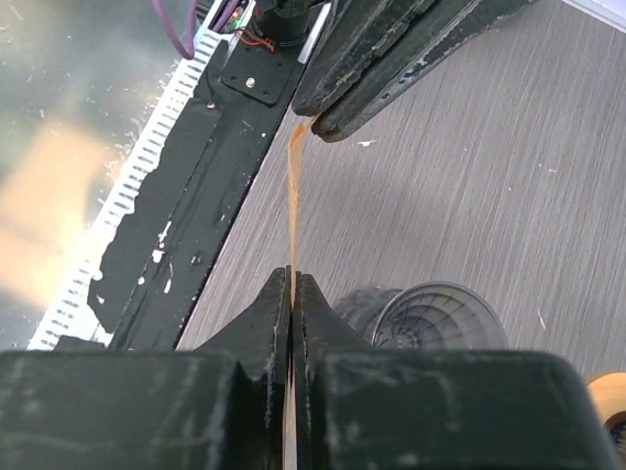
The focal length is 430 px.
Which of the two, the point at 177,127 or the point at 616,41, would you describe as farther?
the point at 616,41

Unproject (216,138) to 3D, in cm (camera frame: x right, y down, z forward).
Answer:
(-10.8, -10.8, 47.4)

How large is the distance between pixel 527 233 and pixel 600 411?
229 mm

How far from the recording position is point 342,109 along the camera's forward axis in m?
0.116

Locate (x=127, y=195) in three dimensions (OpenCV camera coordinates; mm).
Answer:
(-196, -42, 447)

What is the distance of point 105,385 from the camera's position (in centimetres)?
3.3

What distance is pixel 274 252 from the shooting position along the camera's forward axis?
469 mm

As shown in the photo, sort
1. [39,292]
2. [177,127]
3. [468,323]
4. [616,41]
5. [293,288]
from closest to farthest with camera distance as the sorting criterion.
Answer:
[293,288] < [468,323] < [39,292] < [177,127] < [616,41]

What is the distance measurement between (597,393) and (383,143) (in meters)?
0.320

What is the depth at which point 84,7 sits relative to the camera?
1.542ft

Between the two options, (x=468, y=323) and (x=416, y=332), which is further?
(x=416, y=332)

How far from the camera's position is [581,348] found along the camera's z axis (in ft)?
1.695

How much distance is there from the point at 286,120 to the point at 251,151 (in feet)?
0.183

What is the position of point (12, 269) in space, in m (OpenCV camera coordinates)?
(-0.299, 0.034, 0.417)

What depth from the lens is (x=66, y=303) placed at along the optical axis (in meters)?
0.421

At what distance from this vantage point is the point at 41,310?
416 millimetres

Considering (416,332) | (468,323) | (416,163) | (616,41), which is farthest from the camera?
(616,41)

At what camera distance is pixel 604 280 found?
53.7 centimetres

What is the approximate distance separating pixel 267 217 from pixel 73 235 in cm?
20.1

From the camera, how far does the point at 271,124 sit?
1.604 feet

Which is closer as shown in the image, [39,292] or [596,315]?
[39,292]

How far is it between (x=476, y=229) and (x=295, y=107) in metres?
0.441

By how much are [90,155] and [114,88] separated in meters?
0.080
